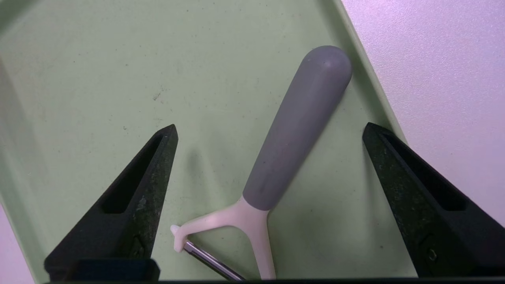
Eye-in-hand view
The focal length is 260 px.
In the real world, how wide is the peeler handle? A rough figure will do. 23 mm
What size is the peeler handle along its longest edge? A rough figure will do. 89 mm or so.
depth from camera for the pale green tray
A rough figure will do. Approximately 159 mm.
